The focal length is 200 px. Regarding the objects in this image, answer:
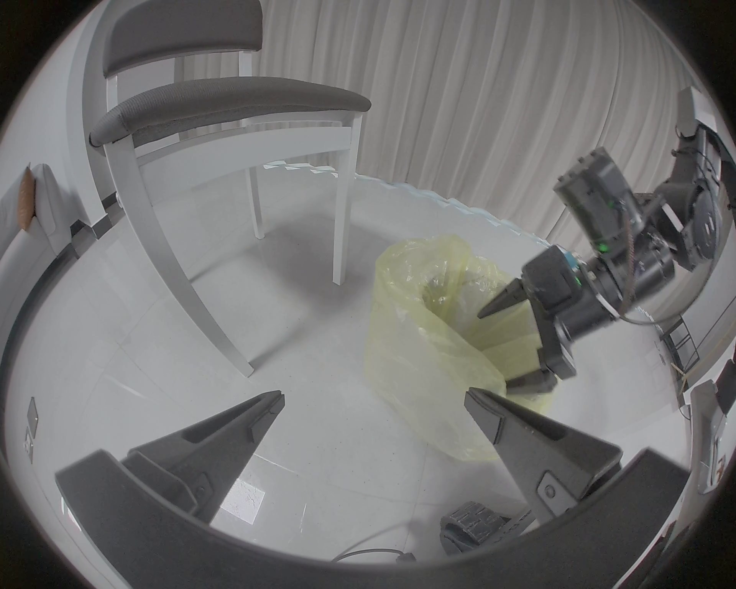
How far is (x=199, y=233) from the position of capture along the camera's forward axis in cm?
64.1

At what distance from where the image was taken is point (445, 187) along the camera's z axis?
1.17 m

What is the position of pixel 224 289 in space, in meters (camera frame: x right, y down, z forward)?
(-0.409, -0.017, 0.487)

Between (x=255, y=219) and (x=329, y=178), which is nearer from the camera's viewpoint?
(x=255, y=219)

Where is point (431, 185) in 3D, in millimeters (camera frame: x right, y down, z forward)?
(427, -752, 1208)

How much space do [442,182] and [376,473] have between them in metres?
1.46

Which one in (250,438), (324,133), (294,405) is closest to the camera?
(250,438)

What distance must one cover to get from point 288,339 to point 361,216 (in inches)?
26.10

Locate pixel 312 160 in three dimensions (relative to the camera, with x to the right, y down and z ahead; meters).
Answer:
(-0.419, -1.008, 1.274)

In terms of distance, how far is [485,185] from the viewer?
3.573ft

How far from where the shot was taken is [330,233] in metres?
0.74

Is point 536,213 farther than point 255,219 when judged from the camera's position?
Yes

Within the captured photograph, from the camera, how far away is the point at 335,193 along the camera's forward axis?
1.04 m

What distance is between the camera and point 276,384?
35.9 centimetres

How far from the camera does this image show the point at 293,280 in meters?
0.55

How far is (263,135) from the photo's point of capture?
0.541ft

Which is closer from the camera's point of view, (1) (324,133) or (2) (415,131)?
(1) (324,133)

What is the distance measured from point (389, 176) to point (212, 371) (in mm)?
1395

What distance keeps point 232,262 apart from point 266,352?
14.02 inches

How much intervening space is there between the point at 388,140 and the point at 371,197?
444 millimetres

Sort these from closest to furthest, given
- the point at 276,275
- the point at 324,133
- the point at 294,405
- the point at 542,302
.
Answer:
1. the point at 542,302
2. the point at 324,133
3. the point at 294,405
4. the point at 276,275

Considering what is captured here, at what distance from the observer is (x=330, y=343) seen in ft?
1.45

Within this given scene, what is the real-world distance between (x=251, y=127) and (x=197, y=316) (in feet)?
5.79
